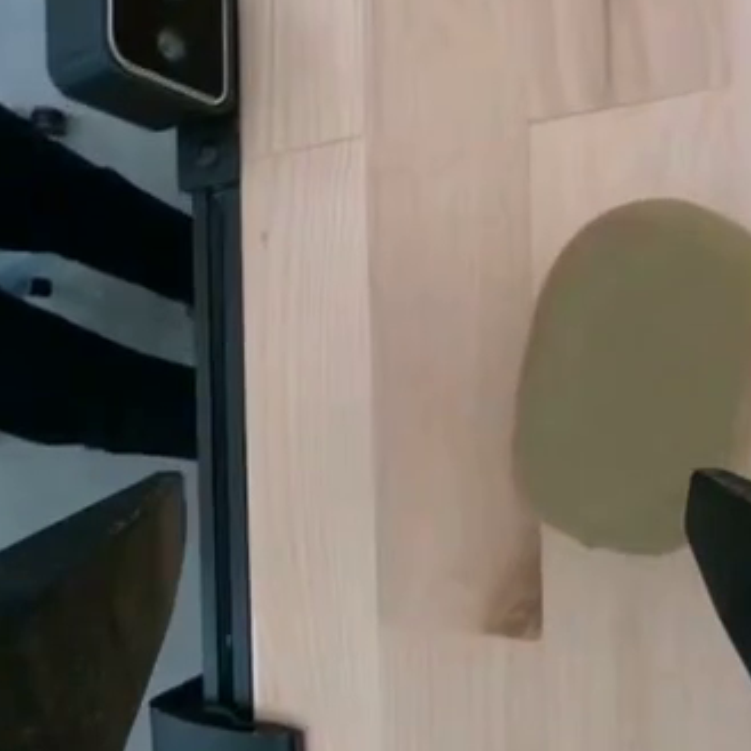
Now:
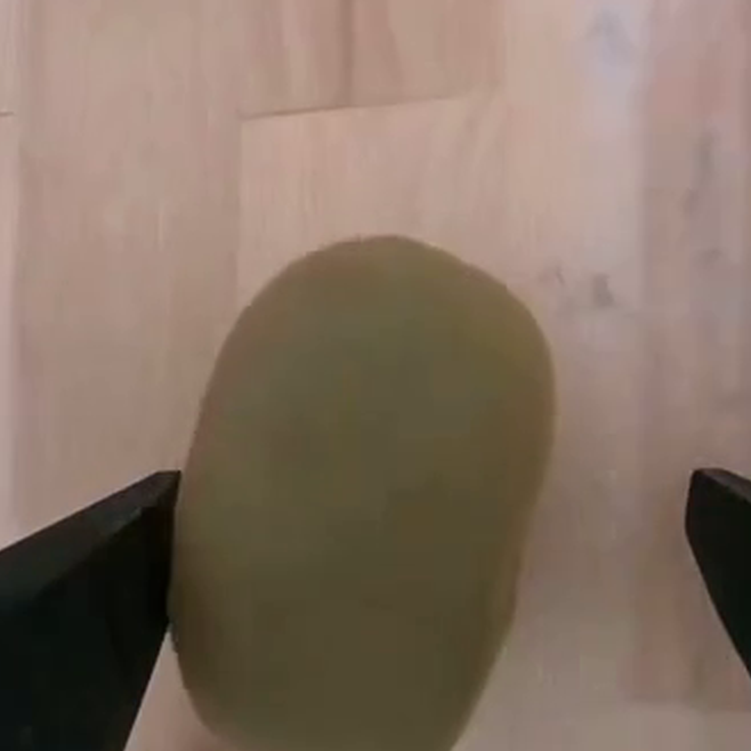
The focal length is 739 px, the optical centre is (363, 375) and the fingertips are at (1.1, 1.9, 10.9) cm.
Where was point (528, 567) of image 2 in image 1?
out of view
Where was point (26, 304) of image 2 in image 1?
[376, 273]
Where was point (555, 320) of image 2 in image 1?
out of view
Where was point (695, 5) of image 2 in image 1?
out of view
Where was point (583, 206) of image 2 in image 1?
out of view
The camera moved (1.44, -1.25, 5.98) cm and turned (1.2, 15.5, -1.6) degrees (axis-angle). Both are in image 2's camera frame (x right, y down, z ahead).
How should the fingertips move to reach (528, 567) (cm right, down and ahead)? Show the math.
Same point in image 1: out of view, so can't triangulate
Depth ≈ 12.2 cm
Right of the camera = (x − centre x) × depth ÷ focal length = (528 − 363) × 12.2 ÷ 739 = 2.7 cm
Down from the camera = (y − centre y) × depth ÷ focal length = (567 − 375) × 12.2 ÷ 739 = 3.2 cm
Offset = (right, down, depth) − fingertips = (2.7, 3.2, 12.2) − (1.1, 1.9, 10.9) = (1.6, 1.3, 1.3) cm
Would closing now pinch that exact spot? maybe
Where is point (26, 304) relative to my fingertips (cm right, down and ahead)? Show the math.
Same point in image 1: (376, 273)
Lens distortion: small
Corrected for the turn = (376, 273) rotated by (-1.2, -15.5, 1.6) degrees = (175, 283)
Disparity in x = 175 − 26 = 149 px
Pixels from centre = 175 − 363 = -188 px
Depth = (focal length × move right − pixels from centre × move ahead) ÷ disparity = (739 × 1.44 − (-188) × 5.98) ÷ 149 = (1064.16 − (-1124.24)) ÷ 149 = 2188.4 ÷ 149 = 14.7 cm
Right of the camera = (x − centre x) × depth ÷ focal length = (26 − 363) × 14.7 ÷ 739 = -6.7 cm
Down from the camera = (y − centre y) × depth ÷ focal length = (304 − 375) × 14.7 ÷ 739 = -1.4 cm
Offset = (right, down, depth) − fingertips = (-6.7, -1.4, 14.7) − (1.1, 1.9, 10.9) = (-7.8, -3.3, 3.8) cm
Would closing now pinch that exact spot? no
